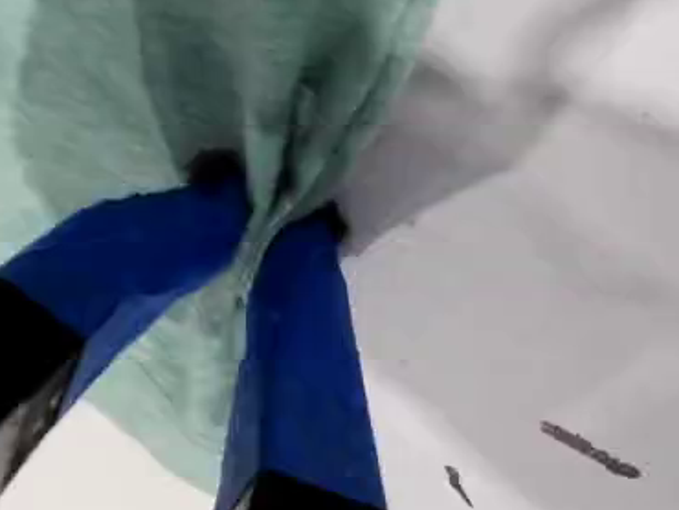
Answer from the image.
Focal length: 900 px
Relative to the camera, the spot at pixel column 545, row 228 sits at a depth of 0.122 meters.
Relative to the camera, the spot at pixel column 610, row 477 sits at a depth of 0.149 meters.
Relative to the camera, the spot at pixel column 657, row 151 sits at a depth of 0.110 meters.
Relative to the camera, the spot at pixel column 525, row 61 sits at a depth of 0.109 meters.
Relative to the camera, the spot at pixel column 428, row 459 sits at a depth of 0.162 meters.
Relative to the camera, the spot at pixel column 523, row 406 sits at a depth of 0.145 meters.
